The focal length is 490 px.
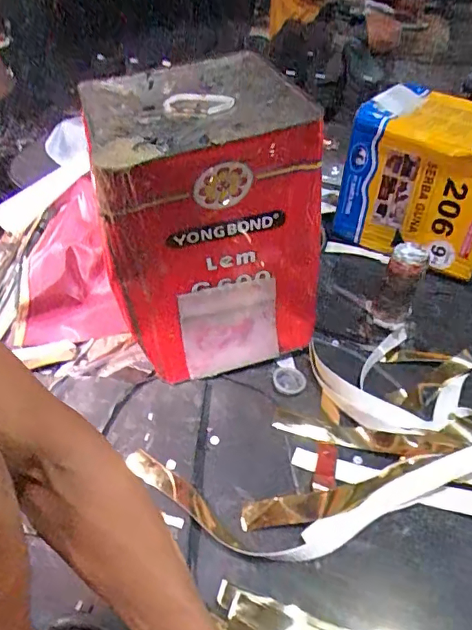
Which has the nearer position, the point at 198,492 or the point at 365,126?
the point at 198,492

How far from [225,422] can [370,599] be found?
261 millimetres

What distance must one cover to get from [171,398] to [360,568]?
309 mm

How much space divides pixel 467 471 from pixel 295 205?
1.202 ft

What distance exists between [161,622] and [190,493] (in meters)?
0.232

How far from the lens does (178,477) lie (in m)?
0.599

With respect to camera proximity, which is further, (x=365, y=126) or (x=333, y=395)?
(x=365, y=126)

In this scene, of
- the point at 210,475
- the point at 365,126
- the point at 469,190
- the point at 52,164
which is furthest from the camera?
the point at 52,164

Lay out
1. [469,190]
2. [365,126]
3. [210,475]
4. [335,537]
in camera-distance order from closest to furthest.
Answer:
[335,537]
[210,475]
[469,190]
[365,126]

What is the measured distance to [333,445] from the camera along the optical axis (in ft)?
2.067

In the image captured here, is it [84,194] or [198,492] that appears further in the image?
[84,194]

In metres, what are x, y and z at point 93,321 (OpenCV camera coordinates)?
(-0.234, 0.011, 0.799)

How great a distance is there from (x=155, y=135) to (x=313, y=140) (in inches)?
6.59

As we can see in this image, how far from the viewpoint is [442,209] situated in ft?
2.528

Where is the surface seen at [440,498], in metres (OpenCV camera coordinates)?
(0.239, 0.214, 0.569)

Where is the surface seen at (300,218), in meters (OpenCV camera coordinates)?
(0.076, -0.114, 0.578)

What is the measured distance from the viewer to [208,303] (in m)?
0.644

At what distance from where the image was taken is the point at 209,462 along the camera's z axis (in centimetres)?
62.2

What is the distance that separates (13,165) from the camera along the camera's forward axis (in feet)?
3.464

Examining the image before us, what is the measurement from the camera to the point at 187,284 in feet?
2.029

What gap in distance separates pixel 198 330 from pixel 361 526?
31.5 centimetres

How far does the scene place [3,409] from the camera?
0.342m

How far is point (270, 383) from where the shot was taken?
2.255 feet
